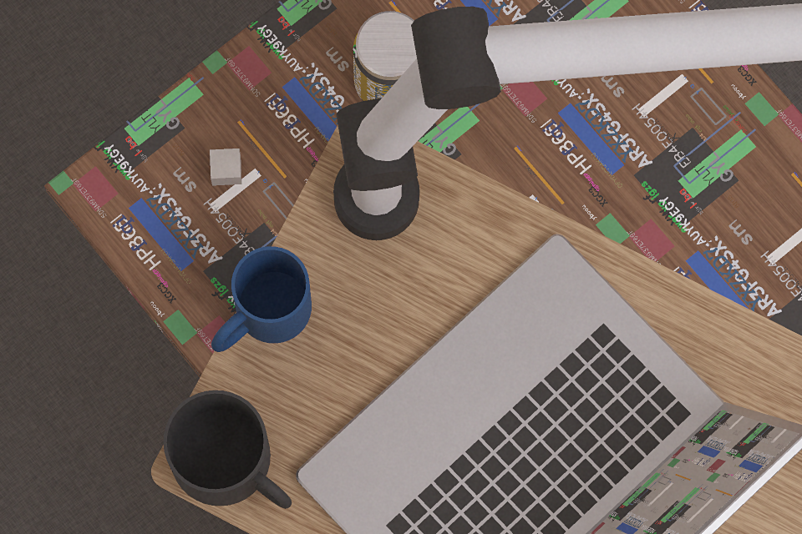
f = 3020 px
1. How much distance separates the camera from the mug at [267, 299], in meters?
2.67
2. Is the camera more than 1.1 m away from the cube at [225, 167]? Yes or no?
yes
3. please estimate depth for the laptop at [548, 425]
I need it in meters.
2.64
4. Identify the one closer to the camera: the spot at pixel [660, 258] or the spot at pixel [205, 521].
spot at pixel [660, 258]
5. What is the depth value of the spot at pixel [65, 132], in meters?
3.51
6. From the viewpoint of this shot, is the spot at pixel [124, 243] under 5.1 m away? Yes or no?
yes
7. how far is it the mug at [267, 299] to the laptop at [548, 425]
I need it in meters.
0.27
